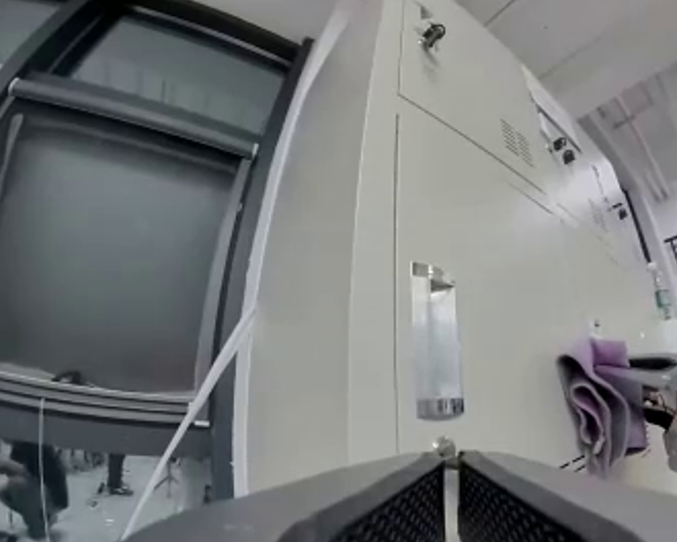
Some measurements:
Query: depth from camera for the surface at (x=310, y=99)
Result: About 660 millimeters
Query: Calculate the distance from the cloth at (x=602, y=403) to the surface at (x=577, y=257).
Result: About 231 millimeters
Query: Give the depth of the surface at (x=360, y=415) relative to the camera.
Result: About 164 millimeters
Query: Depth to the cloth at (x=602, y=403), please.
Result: About 220 millimeters
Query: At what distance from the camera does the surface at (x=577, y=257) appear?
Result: About 360 millimeters
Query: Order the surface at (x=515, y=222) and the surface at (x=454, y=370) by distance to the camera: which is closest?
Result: The surface at (x=454, y=370)
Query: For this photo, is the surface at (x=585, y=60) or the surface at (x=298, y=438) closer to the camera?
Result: The surface at (x=298, y=438)
